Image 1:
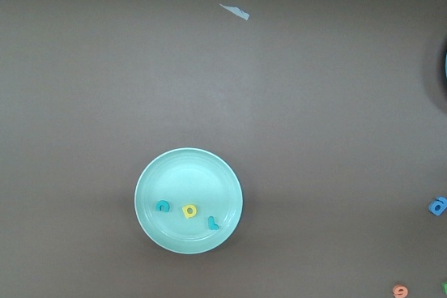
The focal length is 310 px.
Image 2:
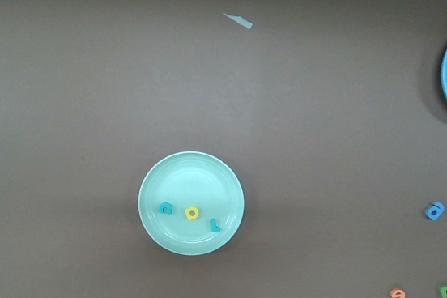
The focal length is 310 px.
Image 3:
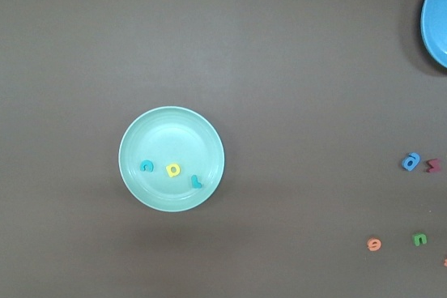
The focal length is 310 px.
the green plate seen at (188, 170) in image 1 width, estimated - 7.7 in
